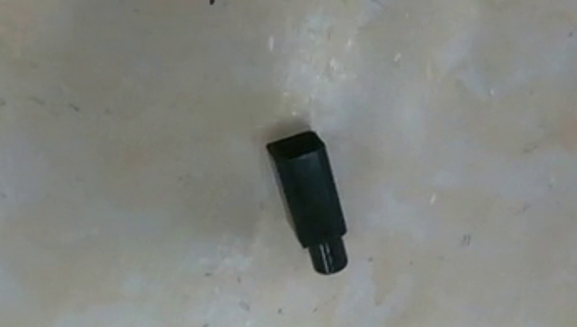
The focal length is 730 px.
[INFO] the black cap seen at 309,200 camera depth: 170 mm.
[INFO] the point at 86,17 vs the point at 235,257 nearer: The point at 86,17.
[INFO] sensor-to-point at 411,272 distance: 203 mm.
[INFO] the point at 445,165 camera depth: 192 mm.
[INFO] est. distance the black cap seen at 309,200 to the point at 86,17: 61 mm.
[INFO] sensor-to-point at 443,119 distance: 186 mm.
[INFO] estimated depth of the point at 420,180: 192 mm.
